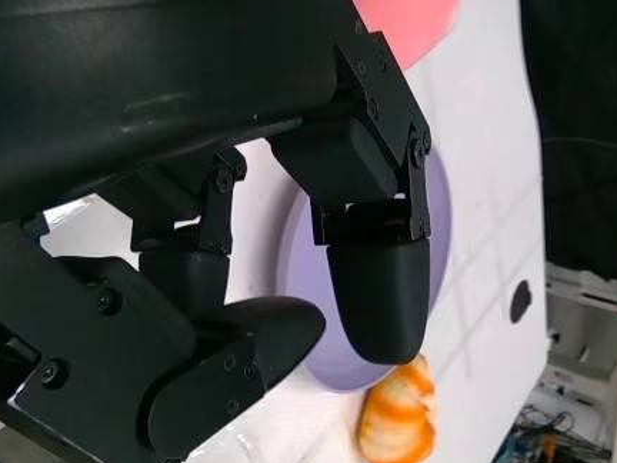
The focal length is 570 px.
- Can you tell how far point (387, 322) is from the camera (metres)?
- 0.139 metres
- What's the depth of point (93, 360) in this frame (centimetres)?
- 8.2 centimetres
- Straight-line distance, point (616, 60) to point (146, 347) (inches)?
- 35.0 inches
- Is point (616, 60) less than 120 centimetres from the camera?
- yes
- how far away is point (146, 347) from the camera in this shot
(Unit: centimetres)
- 8.9 centimetres
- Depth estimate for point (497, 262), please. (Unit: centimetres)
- 64.2 centimetres
